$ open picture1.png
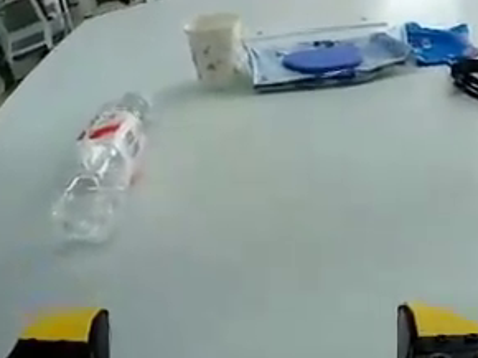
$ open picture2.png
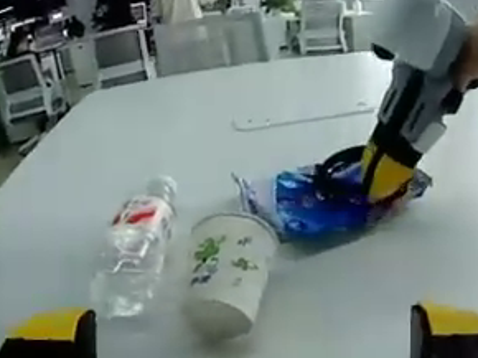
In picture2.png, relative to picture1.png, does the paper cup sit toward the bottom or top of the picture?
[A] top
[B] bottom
B
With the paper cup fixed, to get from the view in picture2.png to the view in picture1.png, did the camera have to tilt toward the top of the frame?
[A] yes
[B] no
B
